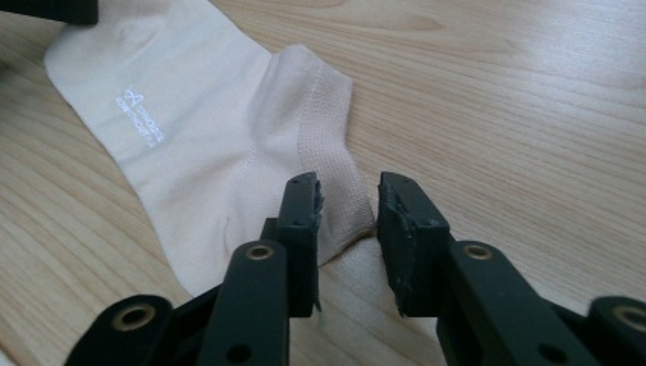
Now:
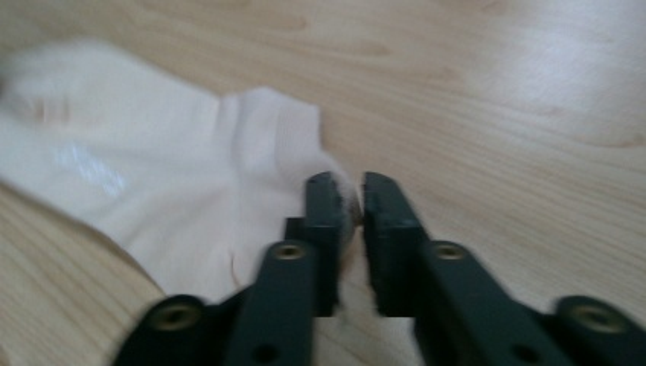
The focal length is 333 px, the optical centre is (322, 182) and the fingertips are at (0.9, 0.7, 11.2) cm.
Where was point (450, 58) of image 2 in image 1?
[513, 29]
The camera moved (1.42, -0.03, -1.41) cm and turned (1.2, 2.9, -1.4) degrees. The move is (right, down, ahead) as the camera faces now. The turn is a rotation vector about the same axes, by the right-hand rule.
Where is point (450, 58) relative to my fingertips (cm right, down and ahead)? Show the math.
In image 1: (513, 29)
Lens distortion: small
Without the rotation = (513, 29) rotated by (-1.2, -2.9, 1.4) degrees = (493, 46)
Disparity in x = 493 − 450 = 43 px
Pixels from centre = 493 − 322 = 171 px
Depth = (focal length × move right − pixels from centre × move ahead) / disparity = (333 × 1.42 − 171 × (-1.41)) / 43 = (472.86 − (-241.11)) / 43 = 713.97 / 43 = 16.6 cm
Right of the camera = (x − centre x) × depth / focal length = (450 − 322) × 16.6 / 333 = 6.4 cm
Down from the camera = (y − centre y) × depth / focal length = (58 − 182) × 16.6 / 333 = -6.2 cm
From the fingertips = (right, down, depth) − fingertips = (6.4, -6.2, 16.6) − (0.9, 0.7, 11.2) = (5.5, -6.9, 5.4) cm
Between the fingers? no
